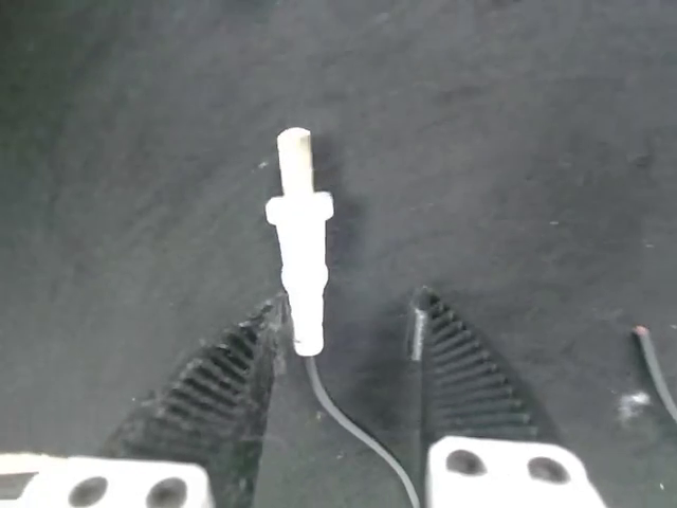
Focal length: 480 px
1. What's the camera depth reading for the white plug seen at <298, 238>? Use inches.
4.7 inches.
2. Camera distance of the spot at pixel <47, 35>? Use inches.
4.3 inches.
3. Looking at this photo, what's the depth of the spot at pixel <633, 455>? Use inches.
6.6 inches.
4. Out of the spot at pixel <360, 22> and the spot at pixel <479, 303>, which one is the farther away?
The spot at pixel <479, 303>.
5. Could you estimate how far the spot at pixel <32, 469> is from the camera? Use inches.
5.9 inches.
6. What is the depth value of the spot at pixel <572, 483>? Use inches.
2.8 inches.
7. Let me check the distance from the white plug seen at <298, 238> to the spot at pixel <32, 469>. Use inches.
4.6 inches.
